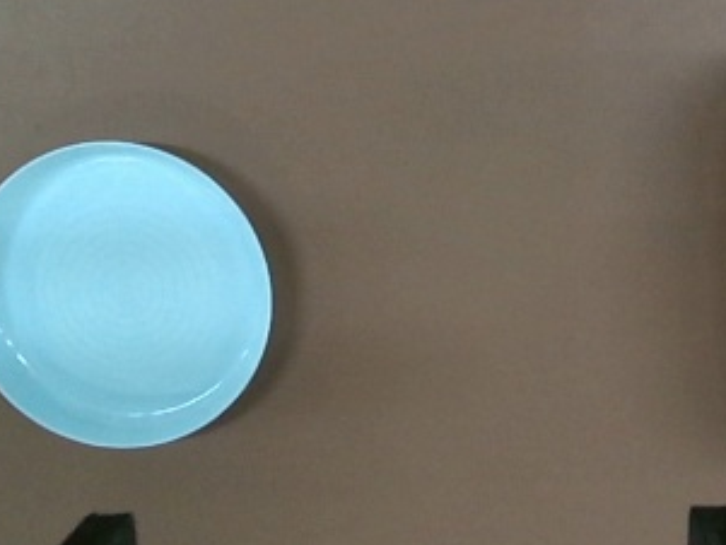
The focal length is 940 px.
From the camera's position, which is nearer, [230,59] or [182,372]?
[230,59]

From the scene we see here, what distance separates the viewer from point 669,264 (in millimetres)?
542

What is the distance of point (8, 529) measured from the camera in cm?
64.1

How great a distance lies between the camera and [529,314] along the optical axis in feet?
1.84

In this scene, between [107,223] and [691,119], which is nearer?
[691,119]

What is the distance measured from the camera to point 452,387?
1.896 feet

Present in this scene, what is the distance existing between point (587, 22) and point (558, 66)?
0.03m

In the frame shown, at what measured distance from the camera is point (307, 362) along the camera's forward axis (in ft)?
1.93

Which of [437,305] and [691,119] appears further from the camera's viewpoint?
[437,305]

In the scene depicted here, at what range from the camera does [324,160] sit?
21.94 inches

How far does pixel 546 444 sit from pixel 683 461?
0.09m

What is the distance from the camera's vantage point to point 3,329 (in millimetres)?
605

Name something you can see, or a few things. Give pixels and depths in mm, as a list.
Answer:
- light blue plate (119, 288): 591 mm

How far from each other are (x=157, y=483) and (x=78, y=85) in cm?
25.1

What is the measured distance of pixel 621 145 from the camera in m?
0.53

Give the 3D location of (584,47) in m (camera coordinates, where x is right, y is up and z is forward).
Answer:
(0.128, 0.130, 0.520)

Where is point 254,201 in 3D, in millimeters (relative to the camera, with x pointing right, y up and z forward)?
(-63, 44, 569)

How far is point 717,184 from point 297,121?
9.84 inches
